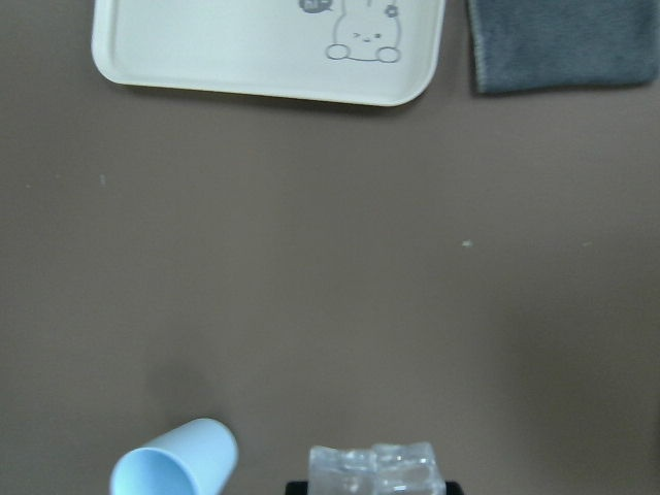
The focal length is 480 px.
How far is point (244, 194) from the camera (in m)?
0.41
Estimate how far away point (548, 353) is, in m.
0.36
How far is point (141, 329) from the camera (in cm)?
44.4
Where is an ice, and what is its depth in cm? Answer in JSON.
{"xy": [382, 469], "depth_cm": 14.5}
